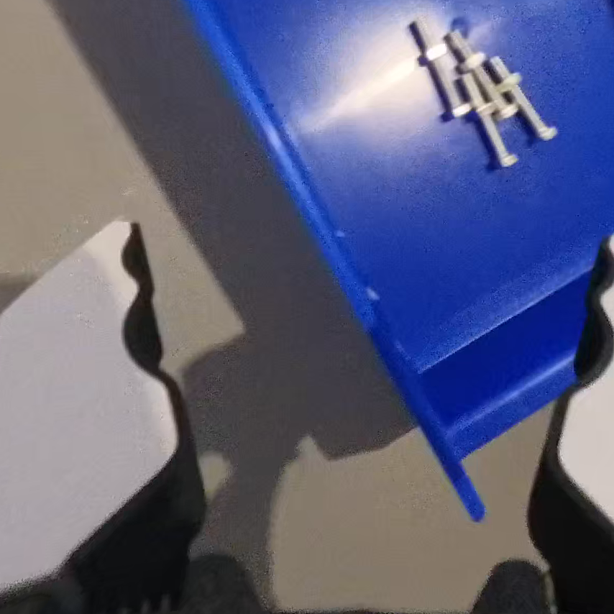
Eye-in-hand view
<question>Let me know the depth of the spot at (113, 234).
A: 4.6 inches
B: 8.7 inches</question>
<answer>A</answer>
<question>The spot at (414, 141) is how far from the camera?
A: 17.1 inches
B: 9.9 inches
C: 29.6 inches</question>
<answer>B</answer>
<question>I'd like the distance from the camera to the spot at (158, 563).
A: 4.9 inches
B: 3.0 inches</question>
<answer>B</answer>
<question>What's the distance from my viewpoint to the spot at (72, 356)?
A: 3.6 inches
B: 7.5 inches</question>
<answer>A</answer>
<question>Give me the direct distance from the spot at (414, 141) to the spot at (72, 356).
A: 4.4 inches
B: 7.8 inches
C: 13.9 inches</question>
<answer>B</answer>
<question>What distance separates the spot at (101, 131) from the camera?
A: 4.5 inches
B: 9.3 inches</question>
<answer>B</answer>
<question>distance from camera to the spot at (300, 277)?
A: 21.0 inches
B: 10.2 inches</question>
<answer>B</answer>
